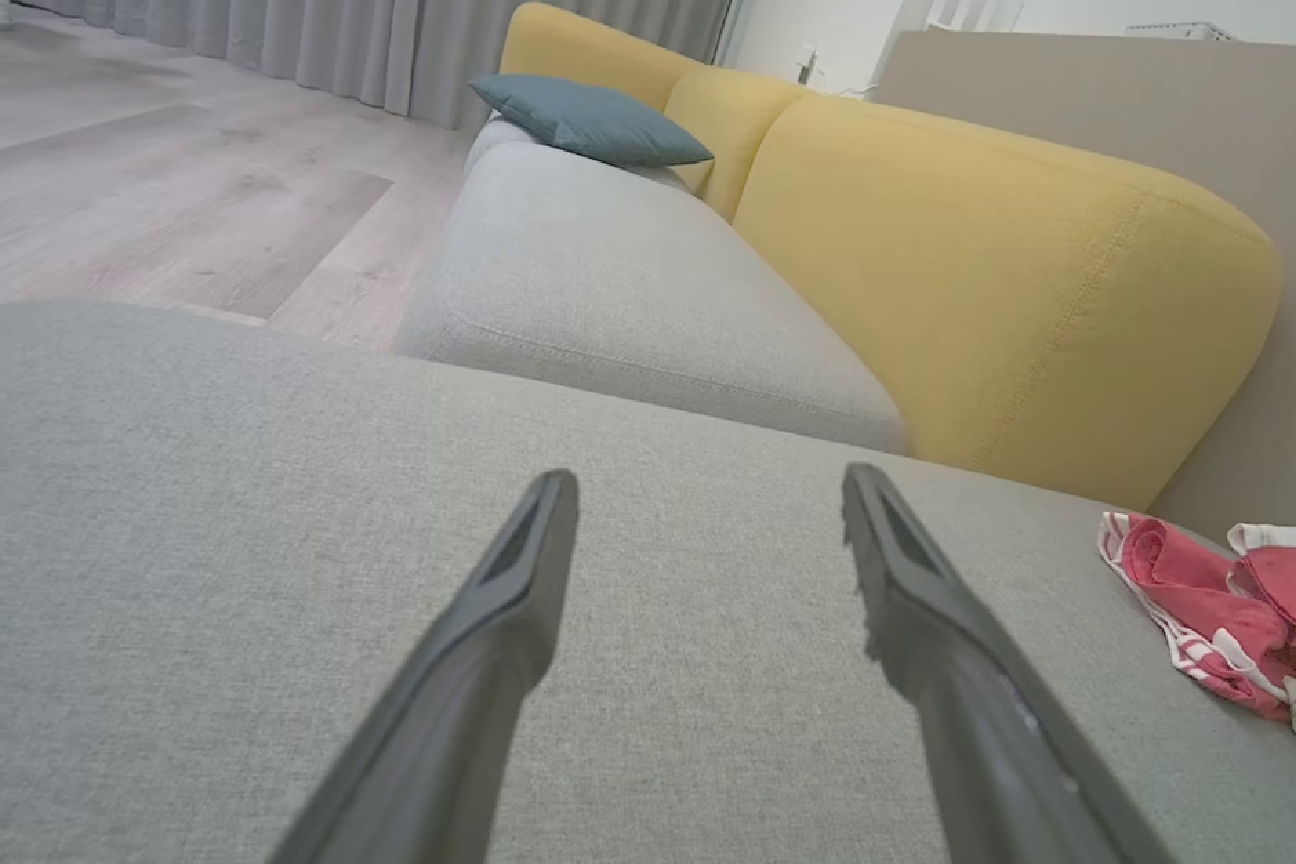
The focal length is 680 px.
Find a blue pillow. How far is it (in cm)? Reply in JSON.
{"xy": [578, 119], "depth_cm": 159.7}
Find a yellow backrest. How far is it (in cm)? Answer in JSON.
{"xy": [1039, 280], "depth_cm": 71.5}
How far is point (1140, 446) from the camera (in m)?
0.777
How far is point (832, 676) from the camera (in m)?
0.293
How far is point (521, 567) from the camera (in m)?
0.086
